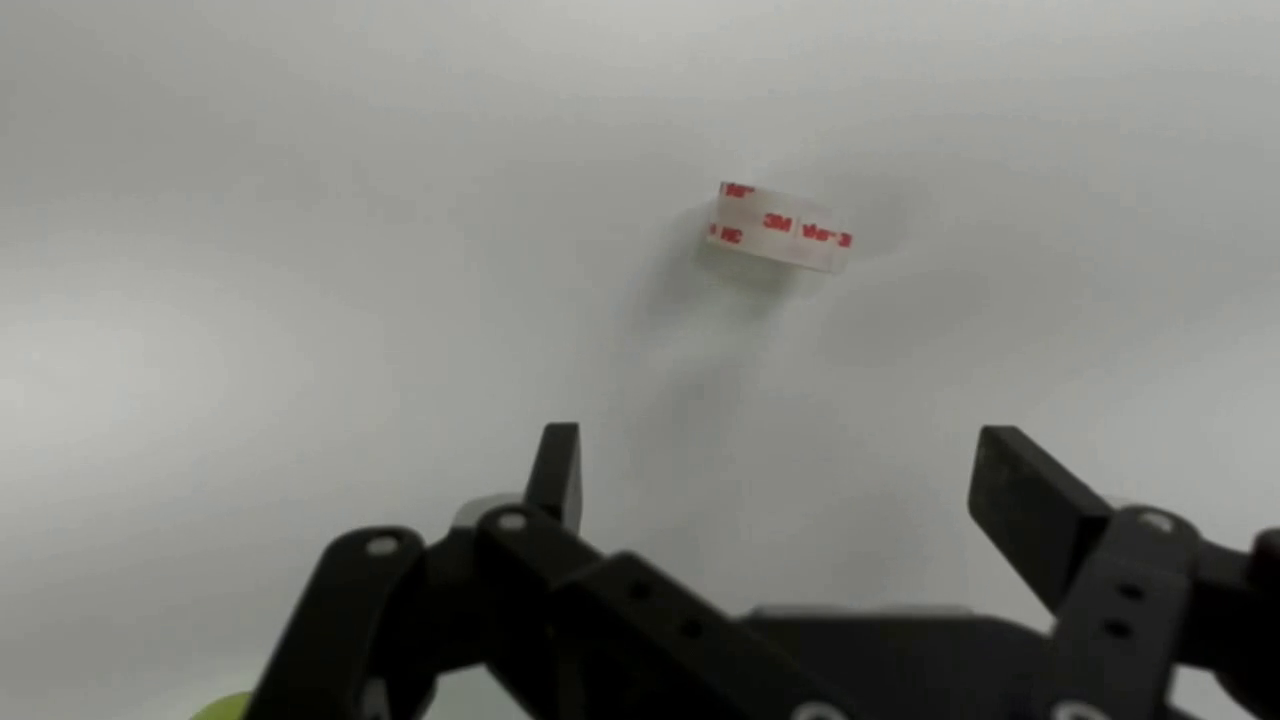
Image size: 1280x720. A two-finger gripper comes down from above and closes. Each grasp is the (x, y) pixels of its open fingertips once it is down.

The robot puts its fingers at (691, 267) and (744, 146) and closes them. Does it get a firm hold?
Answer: Yes

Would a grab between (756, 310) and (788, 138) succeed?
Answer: Yes

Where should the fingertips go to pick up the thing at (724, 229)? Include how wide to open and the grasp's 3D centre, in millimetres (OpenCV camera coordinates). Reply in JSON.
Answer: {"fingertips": [[750, 285], [786, 162]], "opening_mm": 41, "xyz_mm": [41, -46, 241]}

